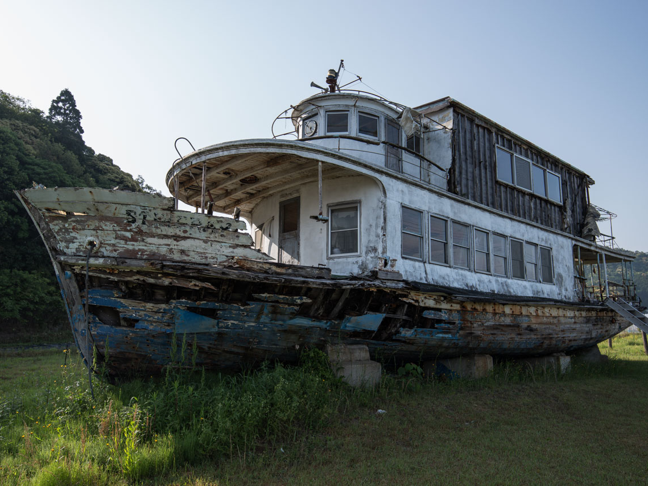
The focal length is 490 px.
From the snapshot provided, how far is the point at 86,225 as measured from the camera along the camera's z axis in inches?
231

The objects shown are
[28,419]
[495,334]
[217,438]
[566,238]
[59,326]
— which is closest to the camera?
[217,438]

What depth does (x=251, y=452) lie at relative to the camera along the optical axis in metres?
5.17

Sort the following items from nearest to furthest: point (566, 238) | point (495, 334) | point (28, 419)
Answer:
point (28, 419) < point (495, 334) < point (566, 238)

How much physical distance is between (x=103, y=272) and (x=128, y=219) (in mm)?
694

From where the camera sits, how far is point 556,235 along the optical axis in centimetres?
1318

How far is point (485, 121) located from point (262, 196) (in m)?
5.81

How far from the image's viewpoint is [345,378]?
7.25 m

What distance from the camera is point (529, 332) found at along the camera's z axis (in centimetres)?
1087

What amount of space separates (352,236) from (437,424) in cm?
338

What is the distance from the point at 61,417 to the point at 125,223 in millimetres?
2373

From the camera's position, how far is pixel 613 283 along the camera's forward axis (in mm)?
14825

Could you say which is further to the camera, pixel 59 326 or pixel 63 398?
pixel 59 326

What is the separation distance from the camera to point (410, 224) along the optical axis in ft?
29.4

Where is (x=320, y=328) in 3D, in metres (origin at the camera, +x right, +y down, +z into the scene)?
(-0.05, 1.29, 7.31)

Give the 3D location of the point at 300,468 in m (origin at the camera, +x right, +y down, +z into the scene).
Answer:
(-0.23, 2.29, 4.93)

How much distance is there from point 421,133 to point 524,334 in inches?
199

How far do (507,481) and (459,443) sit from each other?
4.12 ft

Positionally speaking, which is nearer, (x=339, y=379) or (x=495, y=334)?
(x=339, y=379)

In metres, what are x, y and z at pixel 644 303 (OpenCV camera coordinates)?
(50.37, 9.41, 75.05)

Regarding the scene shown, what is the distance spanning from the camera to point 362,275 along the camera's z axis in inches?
317

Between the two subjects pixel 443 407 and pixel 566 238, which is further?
pixel 566 238

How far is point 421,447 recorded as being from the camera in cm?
568
